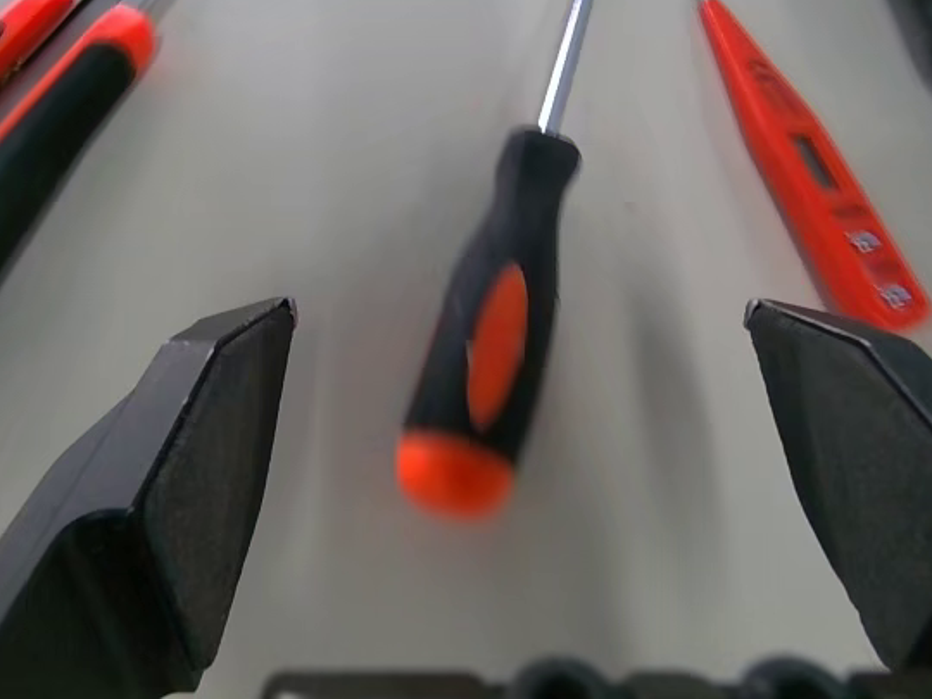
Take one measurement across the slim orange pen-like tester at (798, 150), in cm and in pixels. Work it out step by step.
True span ≈ 1.8 cm
Opposite edges: (760, 174), (828, 133)
Span in the image = √((828 - 760)² + (174 - 133)²) = 79 px
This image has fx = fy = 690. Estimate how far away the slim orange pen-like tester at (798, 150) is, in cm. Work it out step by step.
Depth = focal length × true span / span in the image = 690 × 1.8 / 79 = 15.7 cm
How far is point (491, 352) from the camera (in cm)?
11.1
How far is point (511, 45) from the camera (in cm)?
15.8
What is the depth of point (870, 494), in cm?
7.2
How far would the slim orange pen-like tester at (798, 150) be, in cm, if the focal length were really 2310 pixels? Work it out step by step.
Depth = focal length × true span / span in the image = 2310 × 1.8 / 79 = 52.6 cm
